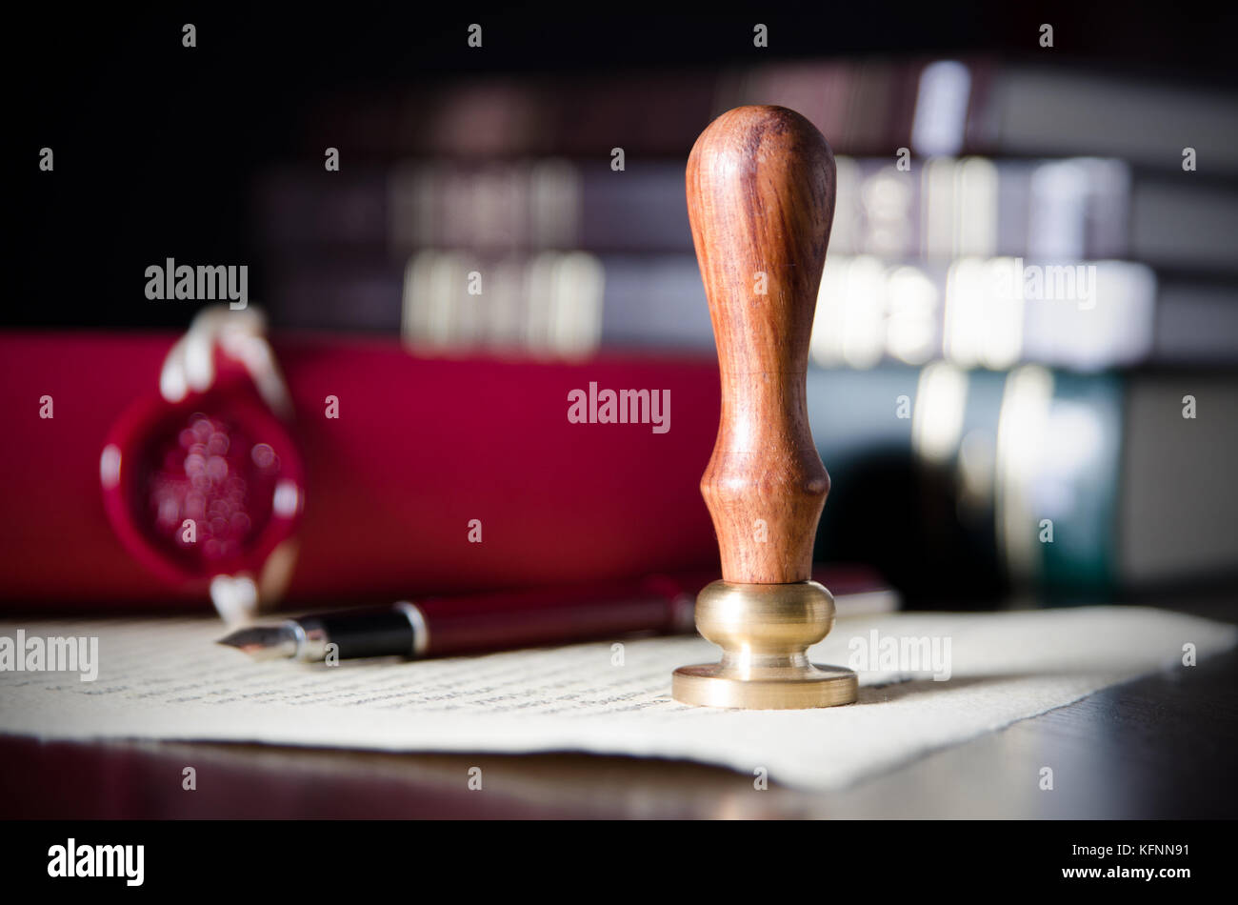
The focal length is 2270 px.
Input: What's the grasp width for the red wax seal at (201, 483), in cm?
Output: 3.3 centimeters
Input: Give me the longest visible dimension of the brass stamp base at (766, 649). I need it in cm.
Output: 2.5 centimeters
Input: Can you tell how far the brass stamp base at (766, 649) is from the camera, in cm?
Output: 32.0 centimeters
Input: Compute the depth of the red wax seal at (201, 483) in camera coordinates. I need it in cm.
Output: 40.0 centimeters
